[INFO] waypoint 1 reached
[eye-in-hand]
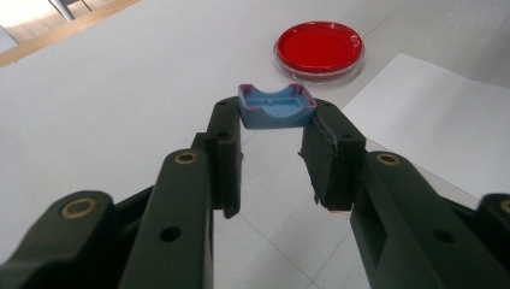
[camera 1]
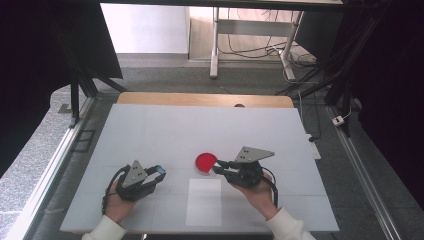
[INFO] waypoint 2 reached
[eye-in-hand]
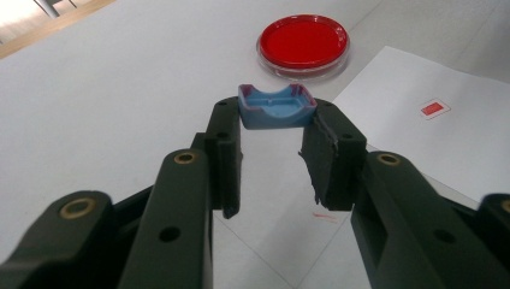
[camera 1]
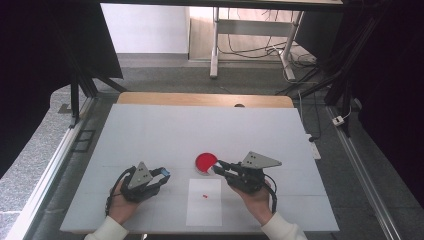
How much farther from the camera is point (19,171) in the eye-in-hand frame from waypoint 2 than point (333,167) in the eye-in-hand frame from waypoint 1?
11 centimeters
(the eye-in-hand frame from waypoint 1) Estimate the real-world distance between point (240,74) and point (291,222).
15 centimeters
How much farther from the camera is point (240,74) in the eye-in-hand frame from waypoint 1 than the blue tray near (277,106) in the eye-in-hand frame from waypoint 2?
16 centimeters
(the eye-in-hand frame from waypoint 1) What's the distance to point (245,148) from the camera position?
19 centimeters
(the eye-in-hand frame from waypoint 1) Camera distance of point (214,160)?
8 centimeters
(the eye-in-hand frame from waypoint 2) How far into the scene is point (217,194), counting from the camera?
8 centimeters
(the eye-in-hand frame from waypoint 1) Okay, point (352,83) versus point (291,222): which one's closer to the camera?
point (291,222)
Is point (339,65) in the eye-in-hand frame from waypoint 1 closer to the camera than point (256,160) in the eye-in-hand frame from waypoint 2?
nope
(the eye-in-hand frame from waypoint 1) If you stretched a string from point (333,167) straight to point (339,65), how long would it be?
15 centimeters
